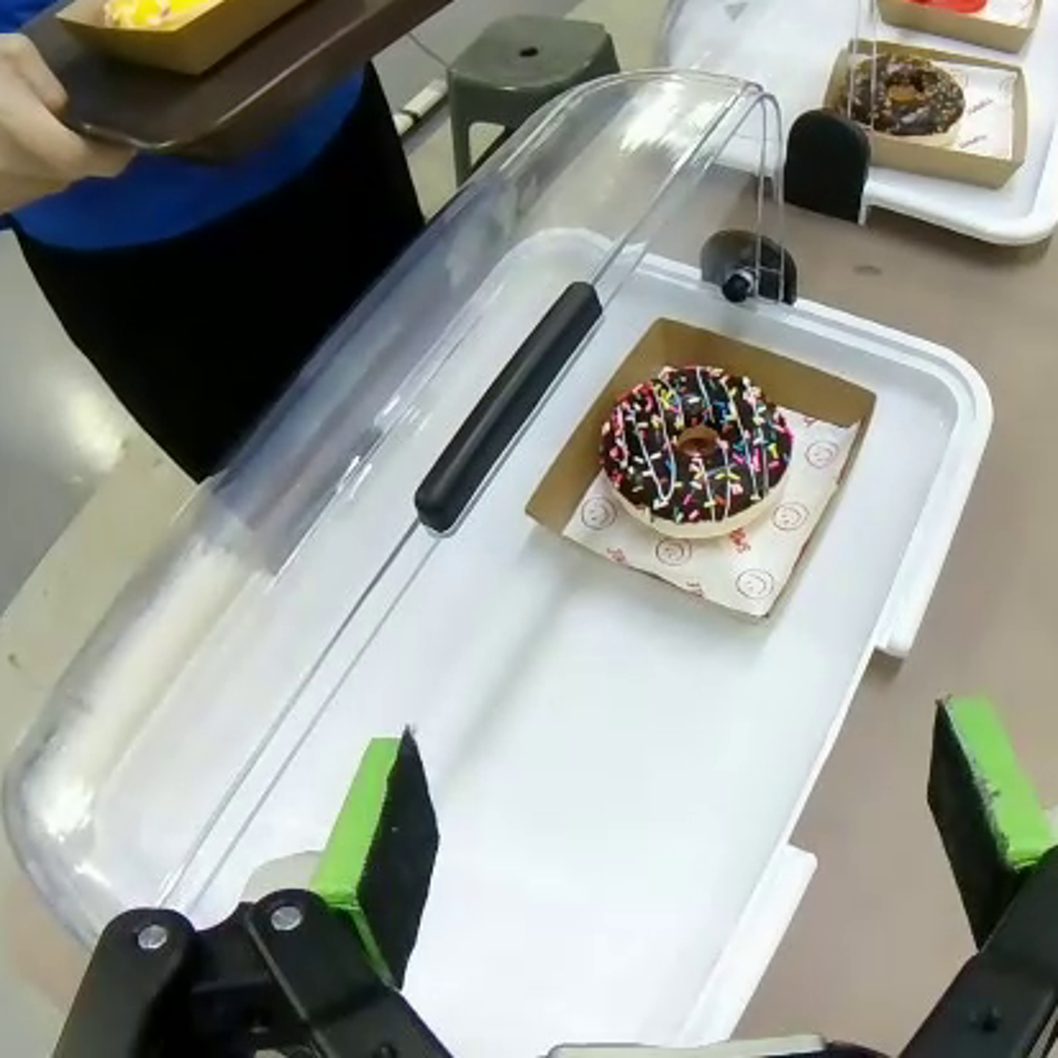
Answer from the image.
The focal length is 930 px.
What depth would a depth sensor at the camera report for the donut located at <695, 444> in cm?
It's 44.8 cm away.

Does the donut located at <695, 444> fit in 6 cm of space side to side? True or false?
false

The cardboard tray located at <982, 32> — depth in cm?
Close to 68.6 cm.

